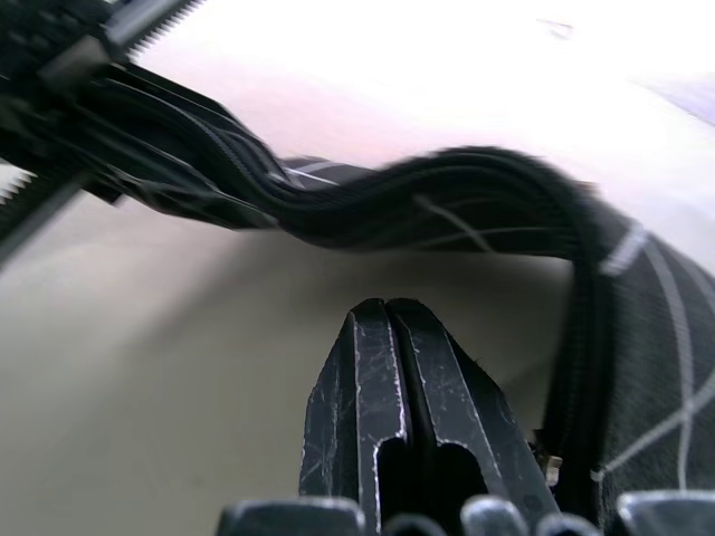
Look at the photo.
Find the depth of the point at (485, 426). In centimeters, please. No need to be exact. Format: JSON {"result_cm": 6}
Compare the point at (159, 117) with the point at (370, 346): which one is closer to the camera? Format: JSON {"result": "point at (370, 346)"}
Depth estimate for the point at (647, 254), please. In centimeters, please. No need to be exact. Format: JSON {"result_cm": 8}
